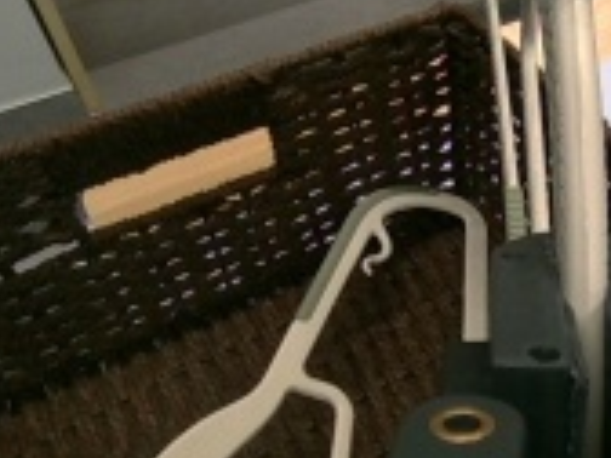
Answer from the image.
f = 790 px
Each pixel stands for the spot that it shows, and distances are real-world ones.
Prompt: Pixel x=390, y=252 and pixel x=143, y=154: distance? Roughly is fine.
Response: 13 cm.

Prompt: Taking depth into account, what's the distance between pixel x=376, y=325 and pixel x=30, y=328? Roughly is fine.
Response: 14 cm.

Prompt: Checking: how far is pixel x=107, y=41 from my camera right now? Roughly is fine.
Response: 172 cm.

